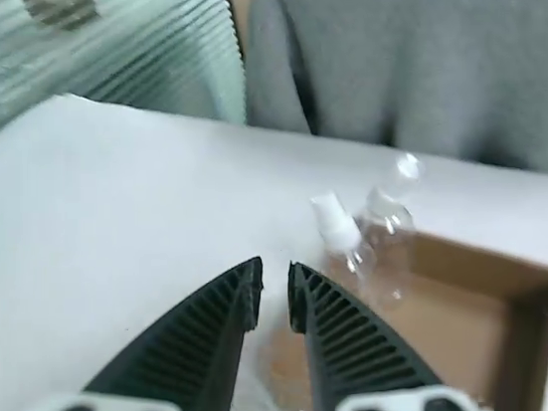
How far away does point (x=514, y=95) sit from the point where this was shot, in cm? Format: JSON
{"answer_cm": 40}
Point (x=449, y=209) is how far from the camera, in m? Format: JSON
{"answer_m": 0.42}
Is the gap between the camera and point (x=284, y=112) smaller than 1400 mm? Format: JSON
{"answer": true}
